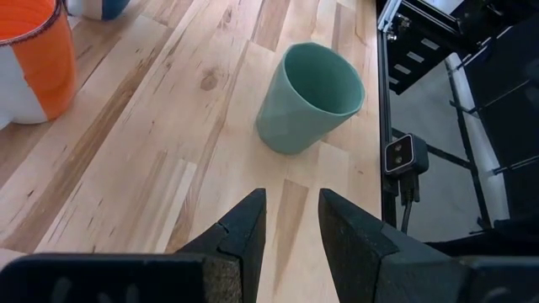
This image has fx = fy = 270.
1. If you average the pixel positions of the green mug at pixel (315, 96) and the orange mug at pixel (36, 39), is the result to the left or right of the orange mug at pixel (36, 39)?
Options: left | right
right
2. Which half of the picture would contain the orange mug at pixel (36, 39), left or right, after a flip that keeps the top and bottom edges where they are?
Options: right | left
right
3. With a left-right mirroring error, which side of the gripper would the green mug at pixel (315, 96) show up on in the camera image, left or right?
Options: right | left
left
